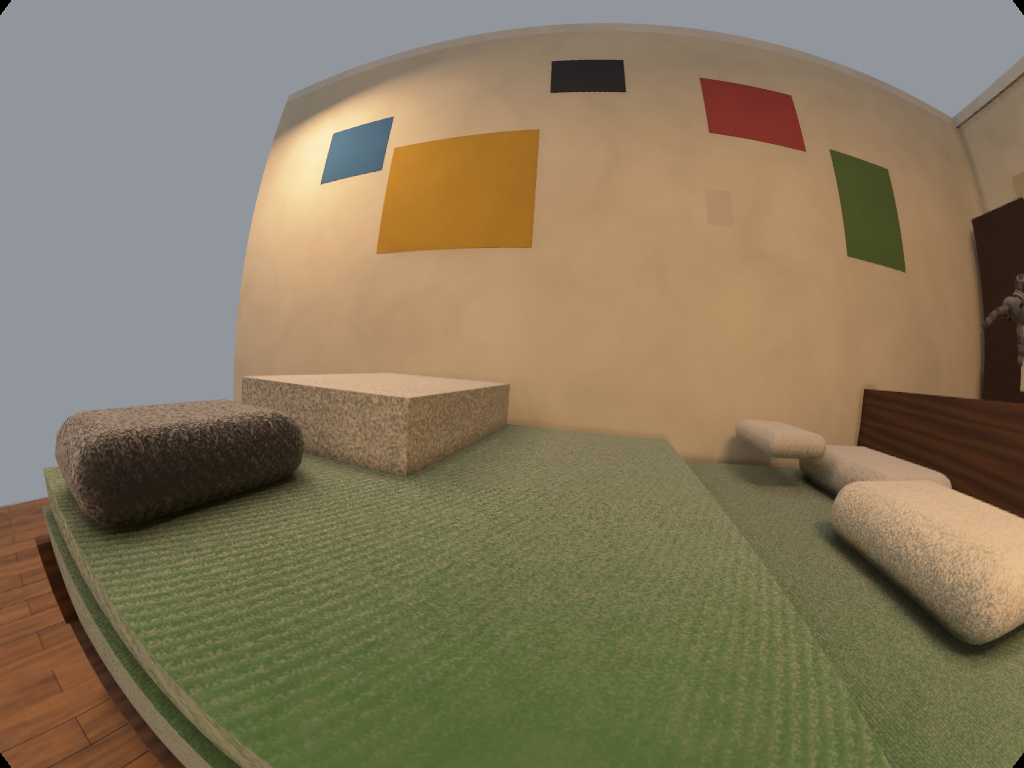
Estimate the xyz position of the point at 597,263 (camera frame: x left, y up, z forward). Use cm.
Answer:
(-33.8, 47.6, 142.6)

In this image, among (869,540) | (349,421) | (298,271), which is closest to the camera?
(869,540)

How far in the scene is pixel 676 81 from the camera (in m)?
1.28

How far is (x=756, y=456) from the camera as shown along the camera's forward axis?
1289 millimetres

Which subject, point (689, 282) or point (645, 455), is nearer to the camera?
point (645, 455)

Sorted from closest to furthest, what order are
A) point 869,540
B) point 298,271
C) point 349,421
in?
1. point 869,540
2. point 349,421
3. point 298,271

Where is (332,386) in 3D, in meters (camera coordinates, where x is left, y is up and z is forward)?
(0.411, -0.006, 0.805)

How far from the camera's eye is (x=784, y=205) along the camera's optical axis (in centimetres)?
120.4

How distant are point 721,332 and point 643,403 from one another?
0.42 meters

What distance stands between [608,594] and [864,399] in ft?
5.28

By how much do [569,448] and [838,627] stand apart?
86.7 centimetres

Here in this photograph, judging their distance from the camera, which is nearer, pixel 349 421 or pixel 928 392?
pixel 349 421

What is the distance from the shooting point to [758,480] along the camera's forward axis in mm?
1066

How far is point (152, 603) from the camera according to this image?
19.7 cm

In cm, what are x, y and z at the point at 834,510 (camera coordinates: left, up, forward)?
(-69.0, -27.1, 57.5)

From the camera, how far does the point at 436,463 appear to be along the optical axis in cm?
84.6

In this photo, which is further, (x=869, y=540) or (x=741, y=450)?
(x=741, y=450)

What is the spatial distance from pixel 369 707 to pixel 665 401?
1391 millimetres

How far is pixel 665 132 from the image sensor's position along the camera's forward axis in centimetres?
131.7

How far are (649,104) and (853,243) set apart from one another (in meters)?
1.12

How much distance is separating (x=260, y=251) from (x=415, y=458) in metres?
2.03

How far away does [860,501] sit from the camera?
19.73 inches

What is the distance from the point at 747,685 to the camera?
0.647ft
